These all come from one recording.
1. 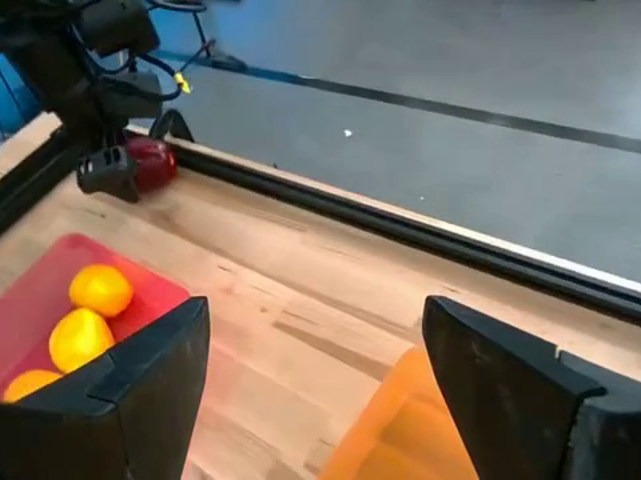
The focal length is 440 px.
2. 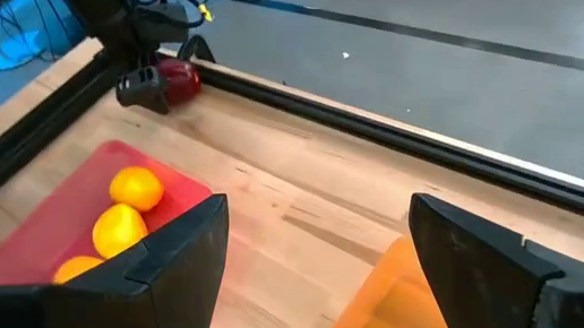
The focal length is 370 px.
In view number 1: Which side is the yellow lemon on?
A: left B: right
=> A
